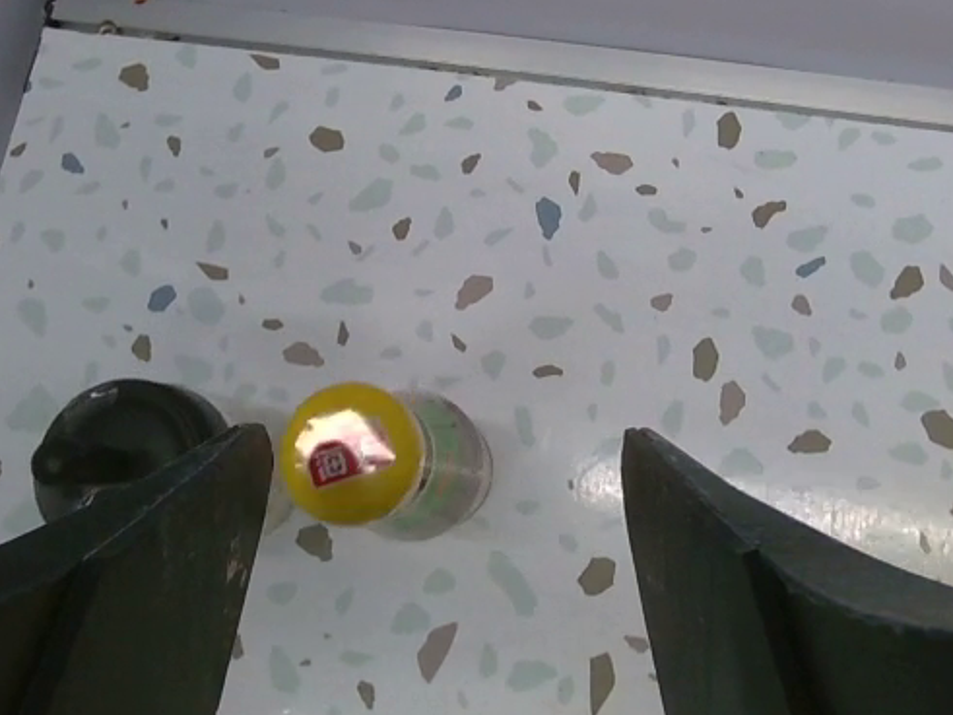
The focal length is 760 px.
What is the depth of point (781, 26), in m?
0.372
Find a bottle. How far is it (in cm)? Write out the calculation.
Location: (377, 457)
Opposite edges: (375, 529), (394, 393)
Size in pixels = √((394 − 375)² + (529 − 393)²) = 137 px
Physical size ≈ 3.2 cm
Depth = focal length × physical size / size in pixels = 760 × 3.2 / 137 = 17.8 cm
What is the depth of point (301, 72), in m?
0.407
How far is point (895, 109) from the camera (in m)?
0.393
